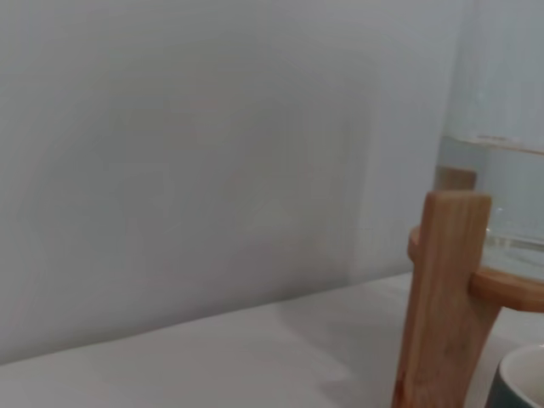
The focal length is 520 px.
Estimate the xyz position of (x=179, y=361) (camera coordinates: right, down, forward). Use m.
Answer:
(-0.057, 0.103, 0.345)

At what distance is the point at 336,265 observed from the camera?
1.647 ft

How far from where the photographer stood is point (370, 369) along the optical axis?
360mm

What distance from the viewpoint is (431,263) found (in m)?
0.26

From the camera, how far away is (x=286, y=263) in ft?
1.52

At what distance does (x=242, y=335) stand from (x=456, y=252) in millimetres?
188

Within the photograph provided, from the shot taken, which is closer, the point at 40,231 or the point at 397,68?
the point at 40,231

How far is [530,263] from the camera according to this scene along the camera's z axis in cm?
26.3

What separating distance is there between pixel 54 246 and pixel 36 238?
0.01 m

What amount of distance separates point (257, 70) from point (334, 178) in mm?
130

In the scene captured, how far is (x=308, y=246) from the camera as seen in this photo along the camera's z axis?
1.552ft

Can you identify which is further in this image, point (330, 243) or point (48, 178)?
point (330, 243)

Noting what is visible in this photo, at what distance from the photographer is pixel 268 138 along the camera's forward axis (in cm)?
41.6

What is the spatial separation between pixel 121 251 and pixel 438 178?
0.22 metres

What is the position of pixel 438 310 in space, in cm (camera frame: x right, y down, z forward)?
(8.6, 5.2, 26.1)

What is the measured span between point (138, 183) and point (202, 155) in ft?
0.17

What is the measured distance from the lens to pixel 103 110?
1.102ft

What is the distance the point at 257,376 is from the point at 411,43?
0.33 m

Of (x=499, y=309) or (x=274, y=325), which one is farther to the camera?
(x=274, y=325)

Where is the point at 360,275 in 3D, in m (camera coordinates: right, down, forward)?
(0.096, 0.071, 0.527)

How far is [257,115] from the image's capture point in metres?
0.40
